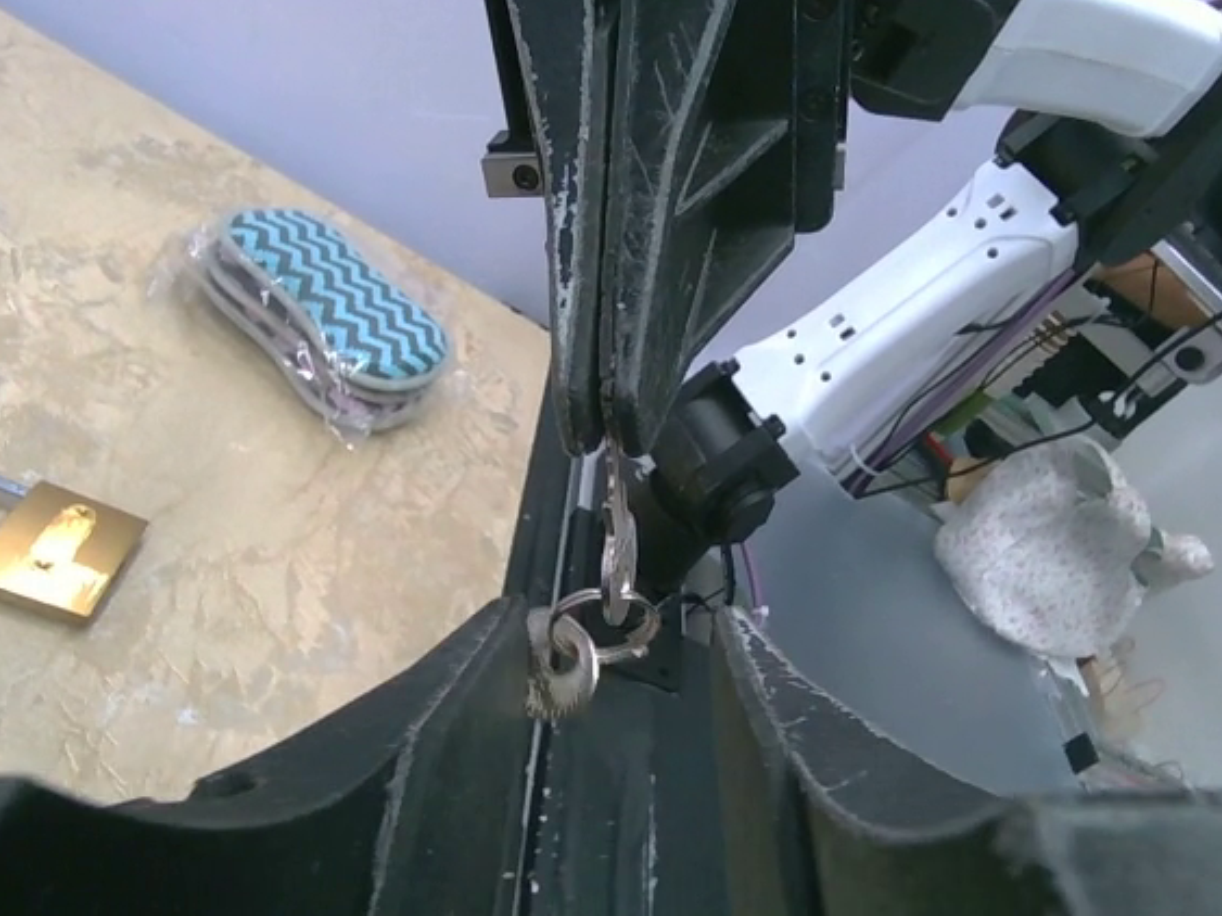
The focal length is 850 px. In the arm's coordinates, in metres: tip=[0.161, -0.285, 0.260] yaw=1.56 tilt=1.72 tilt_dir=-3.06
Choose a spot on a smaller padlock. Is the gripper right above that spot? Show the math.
Smaller padlock: at (64, 545)
Going straight down, the gripper lands: below the picture
Error right in the picture ≈ -0.135 m
Error up in the picture ≈ 0.157 m
Picture right, in the arm's axes = (cos(yaw), sin(yaw)) = (cos(1.56), sin(1.56)) = (0.011, 1.000)
Picture up, in the arm's axes = (-sin(yaw), cos(yaw)) = (-1.000, 0.011)
Move = error right * picture right + error up * picture up = -0.135 * (0.011, 1.000) + 0.157 * (-1.000, 0.011) = (-0.158, -0.133) m
Target = tip + move = (0.161, -0.285) + (-0.158, -0.133) = (0.003, -0.418) m
Length of the move = sqrt((-0.158)^2 + (-0.133)^2) = 0.207 m
Lined up (within 0.02 m)? 0.207 >= 0.02, so no
